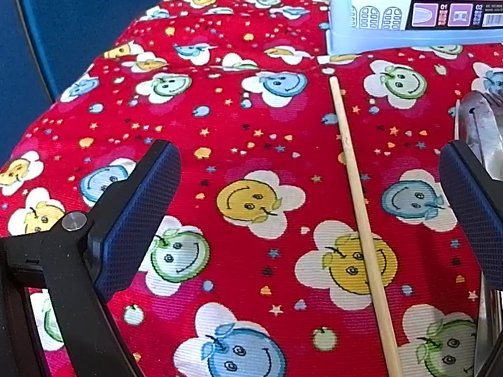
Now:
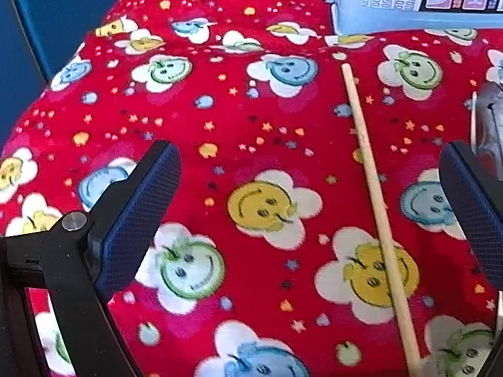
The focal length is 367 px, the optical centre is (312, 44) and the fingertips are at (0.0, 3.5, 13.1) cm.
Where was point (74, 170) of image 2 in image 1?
[77, 168]
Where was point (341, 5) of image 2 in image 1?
[332, 28]
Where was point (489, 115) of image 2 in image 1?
[471, 119]
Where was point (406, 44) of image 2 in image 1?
[393, 60]
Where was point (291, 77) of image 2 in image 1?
[282, 89]
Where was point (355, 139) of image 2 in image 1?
[340, 143]
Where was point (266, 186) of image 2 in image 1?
[254, 183]
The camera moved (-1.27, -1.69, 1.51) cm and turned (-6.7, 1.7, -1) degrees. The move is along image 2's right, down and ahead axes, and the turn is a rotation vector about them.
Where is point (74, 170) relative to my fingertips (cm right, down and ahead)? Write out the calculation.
In image 1: (77, 168)
Lens distortion: large, but it has little effect on this depth
Without the rotation = (77, 168) rotated by (6.7, -1.7, 1) degrees = (67, 120)
Shift in y = 120 - 170 = -50 px
Pixels from centre = 120 - 44 = 76 px
Depth = (focal length × move down - pixels from centre × move ahead) / shift = (367 × (-1.69) - 76 × 1.51) / (-50) = (-620.23 - 114.76) / (-50) = -734.99 / (-50) = 14.7 cm
Right of the camera ≈ -11.9 cm
Down from the camera ≈ 6.3 cm
Offset = (right, down, depth) - fingertips = (-11.9, 6.3, 14.7) - (0.0, 3.5, 13.1) = (-11.9, 2.8, 1.6) cm
Is that point where the fingertips would close? no
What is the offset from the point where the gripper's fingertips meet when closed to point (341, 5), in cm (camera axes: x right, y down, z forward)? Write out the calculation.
In image 1: (332, 28)
Lens distortion: small
Without the rotation = (332, 28) rotated by (6.7, -1.7, 1) degrees = (322, -15)
Shift in y = -15 - 5 = -20 px
Pixels from centre = -15 - 44 = -59 px
Depth = (focal length × move down - pixels from centre × move ahead) / shift = (367 × (-1.69) - (-59) × 1.51) / (-20) = (-620.23 - (-89.09)) / (-20) = -531.14 / (-20) = 26.6 cm
Right of the camera = (x - centre x) × depth / focal length = (341 - 312) × 26.6 / 367 = 2.1 cm
Down from the camera = (y - centre y) × depth / focal length = (5 - 44) × 26.6 / 367 = -2.8 cm
Offset = (right, down, depth) - fingertips = (2.1, -2.8, 26.6) - (0.0, 3.5, 13.1) = (2.1, -6.3, 13.5) cm
Is that point where the fingertips would close? no
